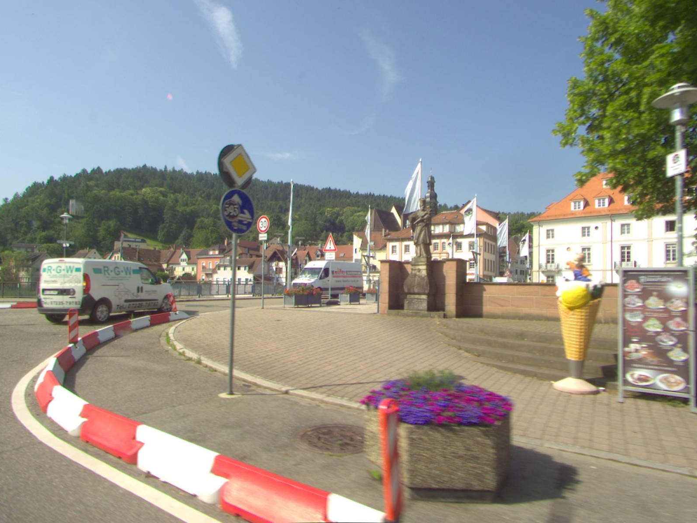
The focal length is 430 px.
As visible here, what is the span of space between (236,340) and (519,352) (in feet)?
18.7

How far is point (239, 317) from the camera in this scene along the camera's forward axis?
12650 mm

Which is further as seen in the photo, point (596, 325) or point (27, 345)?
point (27, 345)

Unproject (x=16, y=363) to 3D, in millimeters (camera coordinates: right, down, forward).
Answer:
(-5466, 1619, 6900)

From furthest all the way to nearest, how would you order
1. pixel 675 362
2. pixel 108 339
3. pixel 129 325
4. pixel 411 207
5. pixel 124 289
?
pixel 411 207 > pixel 124 289 > pixel 129 325 > pixel 108 339 > pixel 675 362

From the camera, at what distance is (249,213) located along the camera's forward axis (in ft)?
19.3

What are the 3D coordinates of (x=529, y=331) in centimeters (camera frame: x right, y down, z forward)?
(360, 135, 861)

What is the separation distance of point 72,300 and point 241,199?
28.8 feet

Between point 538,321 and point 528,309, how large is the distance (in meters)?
0.42

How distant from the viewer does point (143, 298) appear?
1404 centimetres

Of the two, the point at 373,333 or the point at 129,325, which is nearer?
the point at 373,333

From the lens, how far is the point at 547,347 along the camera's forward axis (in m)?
7.65

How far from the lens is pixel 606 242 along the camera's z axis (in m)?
56.0

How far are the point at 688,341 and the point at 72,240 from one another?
84.1 ft

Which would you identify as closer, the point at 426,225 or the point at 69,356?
the point at 69,356

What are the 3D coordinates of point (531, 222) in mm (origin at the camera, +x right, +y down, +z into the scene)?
(26374, -5364, 62295)

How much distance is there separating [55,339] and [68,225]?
628 inches

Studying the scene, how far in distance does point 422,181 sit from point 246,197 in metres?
22.9

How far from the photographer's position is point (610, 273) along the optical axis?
55.5 m

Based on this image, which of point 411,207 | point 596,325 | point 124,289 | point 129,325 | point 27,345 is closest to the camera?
point 596,325

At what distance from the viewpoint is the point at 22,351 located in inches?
310

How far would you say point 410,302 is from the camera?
41.6 feet

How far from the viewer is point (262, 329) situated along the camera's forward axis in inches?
417
